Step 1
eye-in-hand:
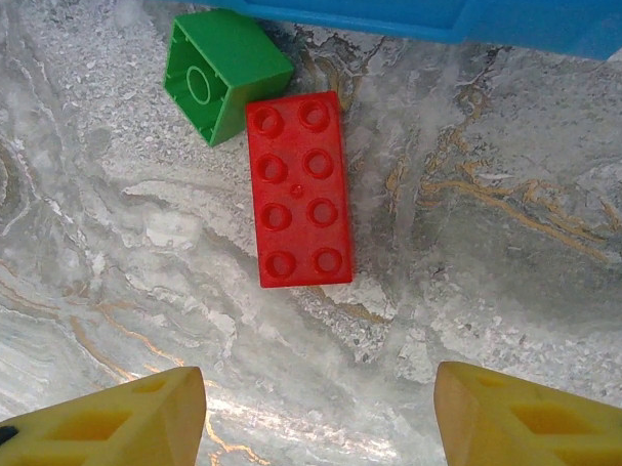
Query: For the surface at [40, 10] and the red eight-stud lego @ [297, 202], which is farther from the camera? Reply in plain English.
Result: The surface at [40, 10] is further.
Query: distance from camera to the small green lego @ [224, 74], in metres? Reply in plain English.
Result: Close to 0.125 m.
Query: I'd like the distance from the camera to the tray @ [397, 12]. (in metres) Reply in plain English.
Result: I'd say 0.112 m.
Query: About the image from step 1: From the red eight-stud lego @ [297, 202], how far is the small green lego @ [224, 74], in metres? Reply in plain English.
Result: It comes to 0.047 m.
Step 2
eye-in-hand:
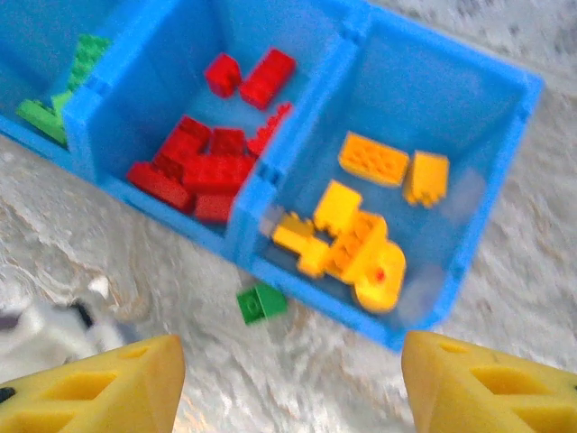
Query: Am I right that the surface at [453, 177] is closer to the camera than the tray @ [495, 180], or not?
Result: No
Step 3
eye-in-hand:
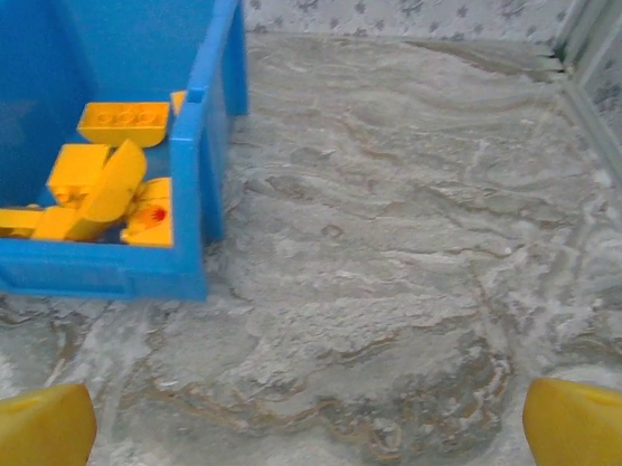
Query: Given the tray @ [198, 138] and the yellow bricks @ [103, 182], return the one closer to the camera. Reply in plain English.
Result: Going with the tray.
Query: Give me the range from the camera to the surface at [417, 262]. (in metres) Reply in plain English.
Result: Maybe 0.297 m.
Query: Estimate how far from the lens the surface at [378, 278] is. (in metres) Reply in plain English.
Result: Close to 0.288 m.
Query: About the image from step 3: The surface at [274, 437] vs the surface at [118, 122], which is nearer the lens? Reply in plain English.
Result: That would be the surface at [274, 437].
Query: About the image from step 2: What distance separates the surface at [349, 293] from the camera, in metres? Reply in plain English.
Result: Close to 0.335 m.
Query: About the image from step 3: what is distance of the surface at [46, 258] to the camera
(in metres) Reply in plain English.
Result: About 0.215 m from the camera.
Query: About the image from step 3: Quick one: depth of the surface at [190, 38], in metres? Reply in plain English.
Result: About 0.344 m.
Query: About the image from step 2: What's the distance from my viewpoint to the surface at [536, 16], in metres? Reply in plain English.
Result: Somewhere near 0.376 m.
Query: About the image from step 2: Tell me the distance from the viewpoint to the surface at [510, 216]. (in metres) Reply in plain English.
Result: 0.362 m from the camera.
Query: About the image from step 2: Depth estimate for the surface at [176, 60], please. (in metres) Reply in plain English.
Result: 0.326 m or so.
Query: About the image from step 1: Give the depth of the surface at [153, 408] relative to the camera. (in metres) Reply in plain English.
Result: I'd estimate 0.070 m.
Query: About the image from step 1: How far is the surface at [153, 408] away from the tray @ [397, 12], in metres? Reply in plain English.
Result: My estimate is 0.115 m.
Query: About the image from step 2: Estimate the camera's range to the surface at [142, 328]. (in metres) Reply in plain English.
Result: Depth: 0.335 m.
